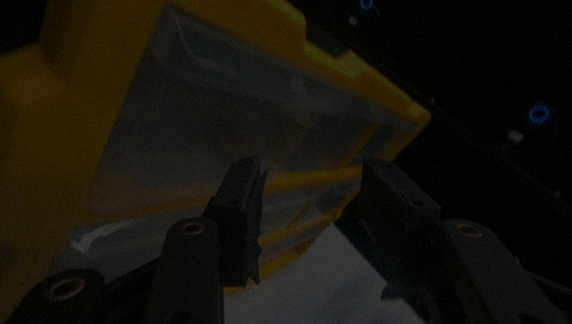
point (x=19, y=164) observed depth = 78 mm.
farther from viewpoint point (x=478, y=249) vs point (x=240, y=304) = Point (x=240, y=304).
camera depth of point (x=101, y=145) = 89 mm.
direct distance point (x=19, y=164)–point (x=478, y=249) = 115 mm.
